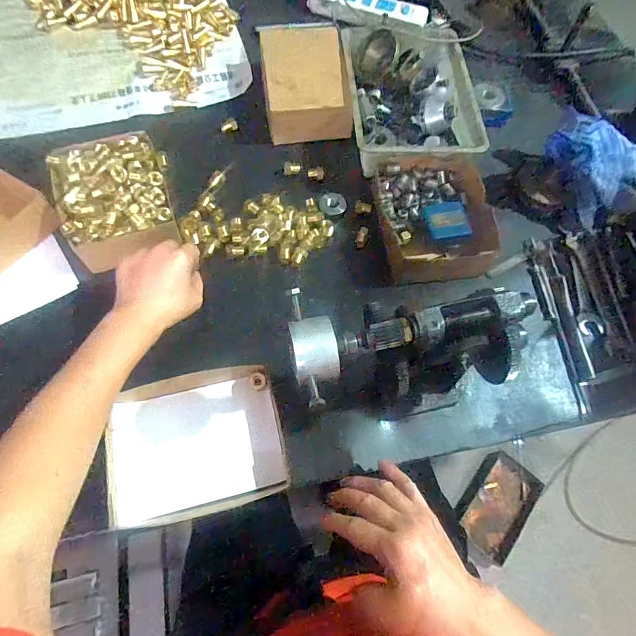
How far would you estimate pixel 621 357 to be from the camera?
49.5cm

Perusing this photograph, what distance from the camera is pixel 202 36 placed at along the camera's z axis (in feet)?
2.109

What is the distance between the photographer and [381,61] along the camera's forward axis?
24.99 inches

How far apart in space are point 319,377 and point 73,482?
0.196m

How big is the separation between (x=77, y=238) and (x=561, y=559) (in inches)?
44.62

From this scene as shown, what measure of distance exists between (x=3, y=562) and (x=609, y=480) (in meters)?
1.094

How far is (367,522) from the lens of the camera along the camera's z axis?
1.081 ft

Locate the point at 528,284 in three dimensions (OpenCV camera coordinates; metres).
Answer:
(0.278, -0.045, 0.536)

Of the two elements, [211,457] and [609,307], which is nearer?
[211,457]

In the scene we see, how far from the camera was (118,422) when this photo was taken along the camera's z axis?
1.295 ft

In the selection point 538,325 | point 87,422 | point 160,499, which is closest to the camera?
point 87,422

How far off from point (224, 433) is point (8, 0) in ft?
2.693

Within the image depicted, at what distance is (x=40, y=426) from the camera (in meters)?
0.287

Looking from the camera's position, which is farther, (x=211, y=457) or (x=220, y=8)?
(x=220, y=8)

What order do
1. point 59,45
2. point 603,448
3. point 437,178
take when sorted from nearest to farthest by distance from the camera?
point 437,178 < point 59,45 < point 603,448

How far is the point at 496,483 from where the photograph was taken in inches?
39.23

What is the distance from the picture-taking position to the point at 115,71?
2.060ft

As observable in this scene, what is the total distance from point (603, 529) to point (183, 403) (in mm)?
975

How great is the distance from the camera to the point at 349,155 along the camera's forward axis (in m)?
0.563

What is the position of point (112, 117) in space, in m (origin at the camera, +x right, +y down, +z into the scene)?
(-0.307, -0.299, 0.604)

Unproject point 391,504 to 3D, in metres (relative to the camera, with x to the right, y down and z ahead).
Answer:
(0.063, 0.160, 0.346)

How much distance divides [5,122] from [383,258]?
580 millimetres
